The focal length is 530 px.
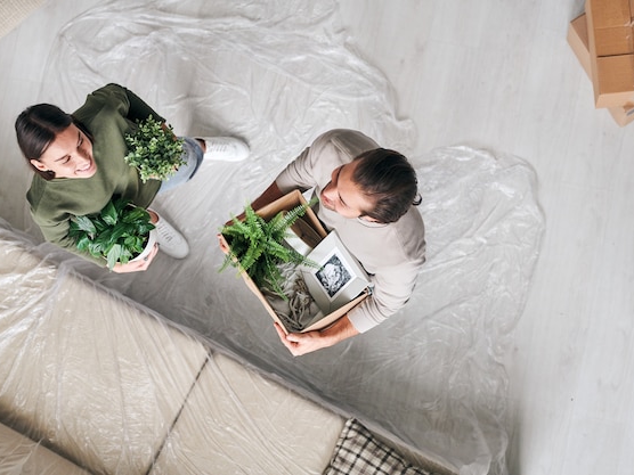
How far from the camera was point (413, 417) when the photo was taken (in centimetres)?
207

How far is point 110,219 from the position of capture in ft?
5.26

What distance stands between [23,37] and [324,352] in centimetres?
193

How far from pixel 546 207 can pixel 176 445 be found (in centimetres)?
168

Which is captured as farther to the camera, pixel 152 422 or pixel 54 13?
pixel 54 13

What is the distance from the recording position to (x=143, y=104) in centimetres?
174

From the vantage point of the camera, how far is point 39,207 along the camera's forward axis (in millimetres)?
1522

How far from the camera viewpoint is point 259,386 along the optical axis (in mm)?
1841

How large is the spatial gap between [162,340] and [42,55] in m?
1.44

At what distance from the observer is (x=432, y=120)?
2.25m

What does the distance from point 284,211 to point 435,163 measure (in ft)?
2.70

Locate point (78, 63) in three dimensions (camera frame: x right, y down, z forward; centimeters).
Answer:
(-104, -76, 229)

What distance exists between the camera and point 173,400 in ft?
5.98

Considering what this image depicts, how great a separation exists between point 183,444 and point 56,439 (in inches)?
16.5

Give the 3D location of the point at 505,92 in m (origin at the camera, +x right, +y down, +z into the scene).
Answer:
(0.79, -0.61, 2.25)

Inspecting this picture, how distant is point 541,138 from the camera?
87.2 inches

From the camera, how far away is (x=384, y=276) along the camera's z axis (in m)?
1.51

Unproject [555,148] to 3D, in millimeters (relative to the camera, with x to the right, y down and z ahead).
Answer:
(981, -366, 2207)

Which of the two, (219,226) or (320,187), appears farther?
(219,226)

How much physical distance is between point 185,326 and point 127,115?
83cm
